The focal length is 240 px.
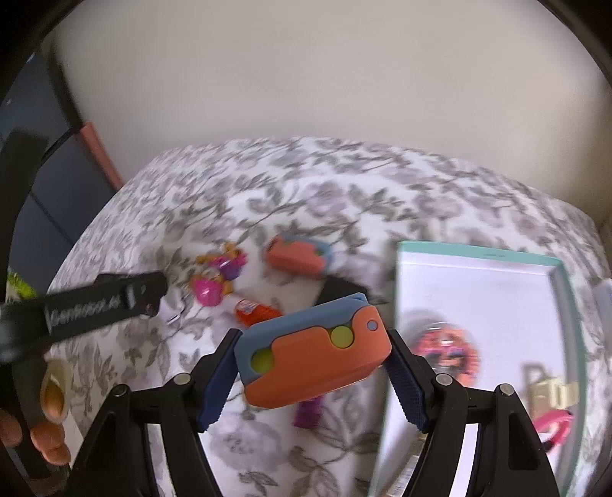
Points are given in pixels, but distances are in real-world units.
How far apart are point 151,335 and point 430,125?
1.786 ft

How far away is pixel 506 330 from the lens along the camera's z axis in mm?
169

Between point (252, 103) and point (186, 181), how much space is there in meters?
0.24

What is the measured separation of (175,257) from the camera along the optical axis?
30.1 centimetres

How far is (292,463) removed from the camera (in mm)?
146

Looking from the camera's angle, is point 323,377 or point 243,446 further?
point 243,446

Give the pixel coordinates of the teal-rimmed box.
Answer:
[558,275]

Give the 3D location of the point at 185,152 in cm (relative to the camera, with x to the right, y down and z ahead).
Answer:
(-37.3, -35.0, 57.0)

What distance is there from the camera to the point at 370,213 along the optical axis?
0.29 m

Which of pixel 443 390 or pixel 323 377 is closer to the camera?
pixel 443 390

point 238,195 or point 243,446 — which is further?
point 238,195

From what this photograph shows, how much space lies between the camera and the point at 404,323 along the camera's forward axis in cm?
20.0

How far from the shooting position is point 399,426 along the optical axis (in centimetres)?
14.9

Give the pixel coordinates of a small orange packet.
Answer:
(256, 311)

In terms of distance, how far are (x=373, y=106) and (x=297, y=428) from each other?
488 millimetres

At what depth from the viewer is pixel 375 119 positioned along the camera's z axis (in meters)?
0.37

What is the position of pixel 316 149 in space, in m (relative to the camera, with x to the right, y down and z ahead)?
(0.011, -0.227, 0.405)

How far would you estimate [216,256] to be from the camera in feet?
0.85

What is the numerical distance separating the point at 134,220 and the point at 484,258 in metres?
0.62
